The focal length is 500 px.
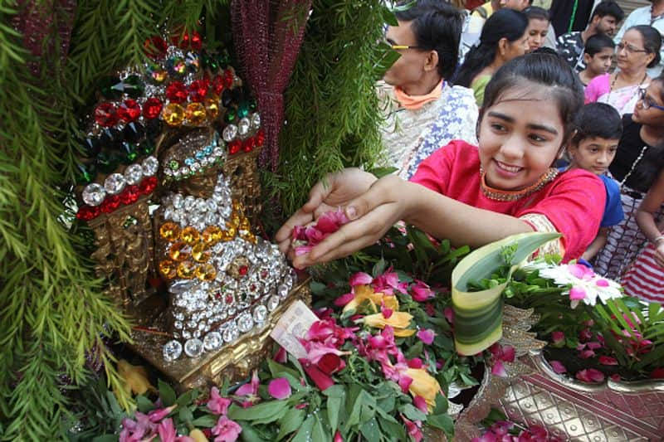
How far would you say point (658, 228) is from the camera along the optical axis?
6.62 feet

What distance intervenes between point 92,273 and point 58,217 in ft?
0.41

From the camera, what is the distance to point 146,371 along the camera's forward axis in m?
0.77

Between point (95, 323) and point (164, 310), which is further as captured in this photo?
point (164, 310)

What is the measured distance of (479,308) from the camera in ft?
2.73

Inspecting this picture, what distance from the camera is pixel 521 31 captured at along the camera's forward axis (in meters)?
2.71

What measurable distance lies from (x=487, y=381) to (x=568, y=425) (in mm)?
210

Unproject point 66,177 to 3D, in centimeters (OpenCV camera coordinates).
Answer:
(-29, -5, 55)

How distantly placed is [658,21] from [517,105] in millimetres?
3123

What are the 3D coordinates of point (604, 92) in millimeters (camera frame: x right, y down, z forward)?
(1534, -724, 2832)

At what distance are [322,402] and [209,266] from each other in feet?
0.86

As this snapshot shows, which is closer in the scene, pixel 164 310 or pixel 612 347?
pixel 164 310

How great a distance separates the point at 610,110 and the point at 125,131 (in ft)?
6.46

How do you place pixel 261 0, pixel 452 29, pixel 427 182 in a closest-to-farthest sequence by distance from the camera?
pixel 261 0 < pixel 427 182 < pixel 452 29

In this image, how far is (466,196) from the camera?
1.29 metres

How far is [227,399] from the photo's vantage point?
2.36 feet

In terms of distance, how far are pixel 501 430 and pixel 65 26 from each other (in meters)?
1.05

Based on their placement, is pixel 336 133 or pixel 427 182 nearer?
pixel 336 133

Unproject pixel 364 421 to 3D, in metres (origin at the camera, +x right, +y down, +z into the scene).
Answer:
(0.05, 0.28, 0.71)

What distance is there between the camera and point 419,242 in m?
1.01

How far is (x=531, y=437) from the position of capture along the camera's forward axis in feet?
3.41

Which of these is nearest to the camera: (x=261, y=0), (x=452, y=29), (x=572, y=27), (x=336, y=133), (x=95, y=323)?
(x=95, y=323)

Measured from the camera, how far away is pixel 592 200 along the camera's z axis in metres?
1.12
